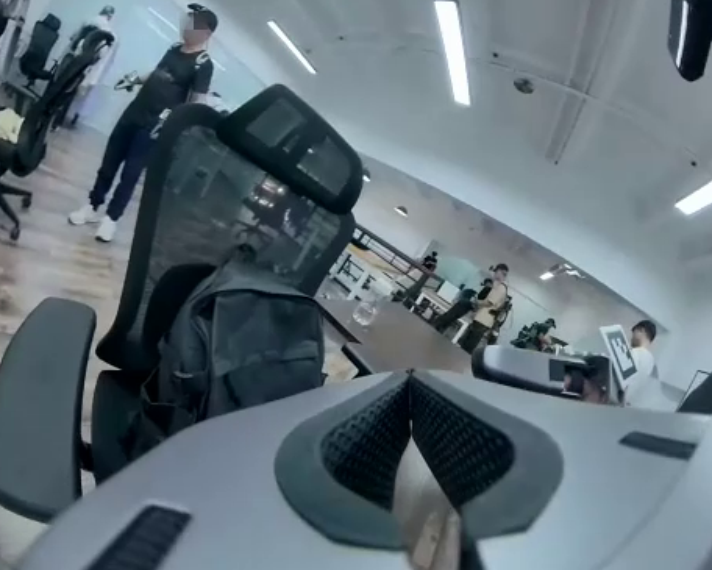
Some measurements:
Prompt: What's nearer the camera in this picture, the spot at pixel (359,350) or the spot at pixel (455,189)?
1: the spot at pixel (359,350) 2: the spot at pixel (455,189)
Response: 1

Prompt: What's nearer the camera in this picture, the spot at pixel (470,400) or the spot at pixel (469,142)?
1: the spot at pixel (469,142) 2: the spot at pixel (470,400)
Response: 2

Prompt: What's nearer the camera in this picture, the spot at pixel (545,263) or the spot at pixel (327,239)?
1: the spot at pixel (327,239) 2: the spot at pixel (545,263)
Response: 1

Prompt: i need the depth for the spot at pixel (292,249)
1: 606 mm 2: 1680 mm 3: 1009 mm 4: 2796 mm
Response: 1

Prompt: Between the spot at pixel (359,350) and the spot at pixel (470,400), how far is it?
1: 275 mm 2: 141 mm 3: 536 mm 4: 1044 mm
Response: 3

